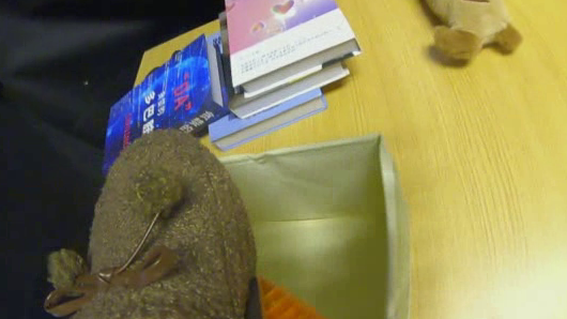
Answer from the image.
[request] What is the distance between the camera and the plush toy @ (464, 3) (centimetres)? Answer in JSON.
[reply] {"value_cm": 35.7}
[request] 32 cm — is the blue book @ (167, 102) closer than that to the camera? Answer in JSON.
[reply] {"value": false}
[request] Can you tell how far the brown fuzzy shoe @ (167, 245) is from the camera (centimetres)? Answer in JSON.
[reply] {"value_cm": 12.1}
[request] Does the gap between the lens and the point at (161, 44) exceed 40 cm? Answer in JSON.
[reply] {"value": true}
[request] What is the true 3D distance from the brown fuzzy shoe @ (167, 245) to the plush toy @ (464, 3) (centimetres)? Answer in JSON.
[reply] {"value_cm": 44.2}
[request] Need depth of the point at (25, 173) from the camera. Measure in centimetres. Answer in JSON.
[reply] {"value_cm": 71.9}
